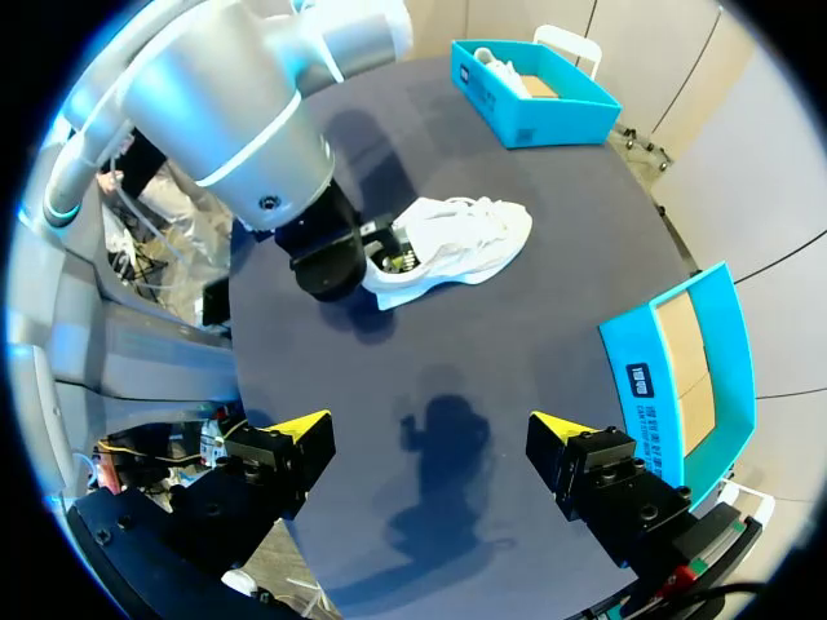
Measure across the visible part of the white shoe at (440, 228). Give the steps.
Actual size ≈ 12.3 cm
Edge pixels: (432, 199), (455, 280)
Size in the image = √((455 - 432)² + (280 - 199)²) = 84 px
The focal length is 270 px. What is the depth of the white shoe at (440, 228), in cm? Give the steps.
Distance from the camera = focal length · actual size / size in the image = 270 · 12.3 / 84 = 39.5 cm
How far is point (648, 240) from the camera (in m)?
0.438
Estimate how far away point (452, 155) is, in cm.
49.2
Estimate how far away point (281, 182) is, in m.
0.150
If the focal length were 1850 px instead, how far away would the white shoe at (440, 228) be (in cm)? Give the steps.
Distance from the camera = focal length · actual size / size in the image = 1850 · 12.3 / 84 = 270.9 cm
